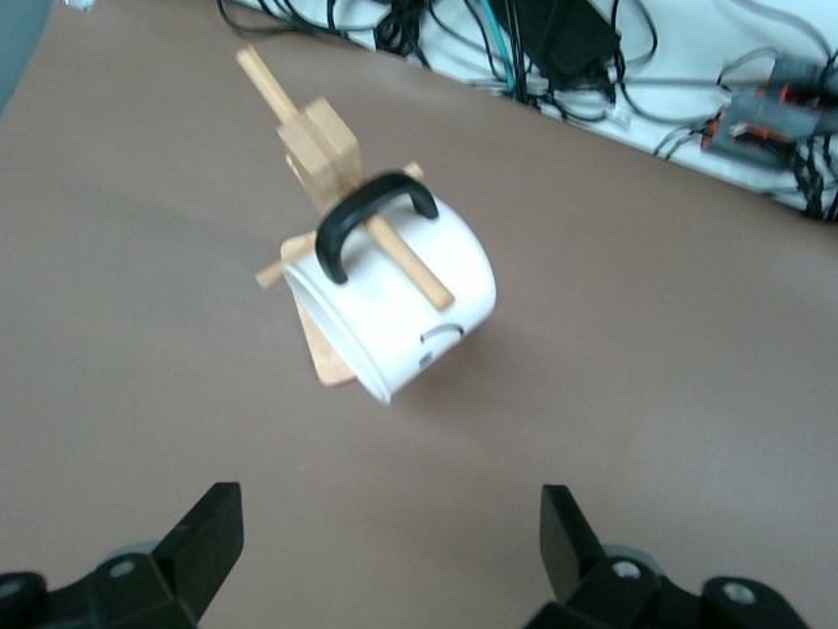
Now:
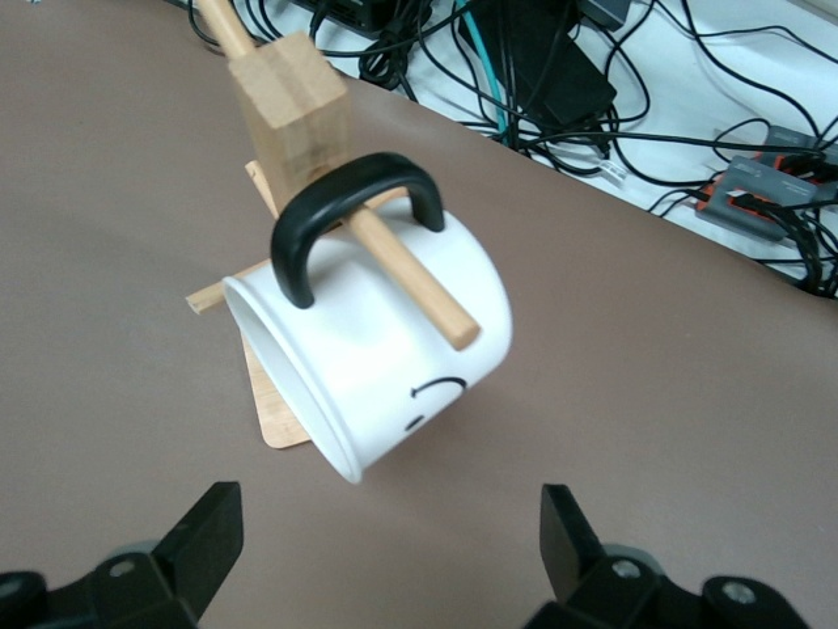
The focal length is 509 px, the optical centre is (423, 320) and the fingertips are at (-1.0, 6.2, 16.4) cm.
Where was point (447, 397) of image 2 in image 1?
[449, 339]
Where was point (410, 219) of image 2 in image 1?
[412, 210]
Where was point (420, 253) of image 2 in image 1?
[415, 243]
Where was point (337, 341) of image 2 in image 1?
[365, 305]
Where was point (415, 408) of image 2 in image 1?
[425, 347]
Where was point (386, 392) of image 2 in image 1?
[402, 338]
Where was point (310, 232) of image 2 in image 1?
[341, 234]
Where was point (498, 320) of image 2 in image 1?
[482, 282]
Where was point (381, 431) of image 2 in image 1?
[401, 366]
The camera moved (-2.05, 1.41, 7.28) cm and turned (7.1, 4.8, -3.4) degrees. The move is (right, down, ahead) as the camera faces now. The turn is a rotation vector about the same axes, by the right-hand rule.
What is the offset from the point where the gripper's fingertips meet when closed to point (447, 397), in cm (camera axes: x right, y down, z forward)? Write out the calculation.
Same point in image 1: (449, 339)
Lens distortion: small
Without the rotation = (449, 339) rotated by (-7.1, -4.8, 3.4) degrees = (403, 403)
Parallax in x = 403 − 447 = -44 px
Pixels from centre = 403 − 423 = -20 px
Depth = (focal length × move right − pixels from centre × move ahead) ÷ parallax = (509 × (-2.05) − (-20) × 7.28) ÷ (-44) = (-1043.45 − (-145.6)) ÷ (-44) = -897.85 ÷ (-44) = 20.4 cm
Right of the camera = (x − centre x) × depth ÷ focal length = (447 − 423) × 20.4 ÷ 509 = 1.0 cm
Down from the camera = (y − centre y) × depth ÷ focal length = (397 − 320) × 20.4 ÷ 509 = 3.1 cm
From the fingertips = (right, down, depth) − fingertips = (1.0, 3.1, 20.4) − (-1.0, 6.2, 16.4) = (2.0, -3.1, 4.0) cm
Between the fingers? no
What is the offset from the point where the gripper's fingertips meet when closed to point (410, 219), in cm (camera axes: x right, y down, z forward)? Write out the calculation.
Same point in image 1: (412, 210)
Lens distortion: small
Without the rotation = (412, 210) rotated by (-7.1, -4.8, 3.4) degrees = (374, 273)
Parallax in y = 273 − 219 = 54 px
Pixels from centre = 273 − 320 = -47 px
Depth = (focal length × move down − pixels from centre × move ahead) ÷ parallax = (509 × 1.41 − (-47) × 7.28) ÷ 54 = (717.69 − (-342.16)) ÷ 54 = 1059.85 ÷ 54 = 19.6 cm
Right of the camera = (x − centre x) × depth ÷ focal length = (410 − 423) × 19.6 ÷ 509 = -0.5 cm
Down from the camera = (y − centre y) × depth ÷ focal length = (219 − 320) × 19.6 ÷ 509 = -3.9 cm
From the fingertips = (right, down, depth) − fingertips = (-0.5, -3.9, 19.6) − (-1.0, 6.2, 16.4) = (0.5, -10.1, 3.2) cm
Between the fingers? no
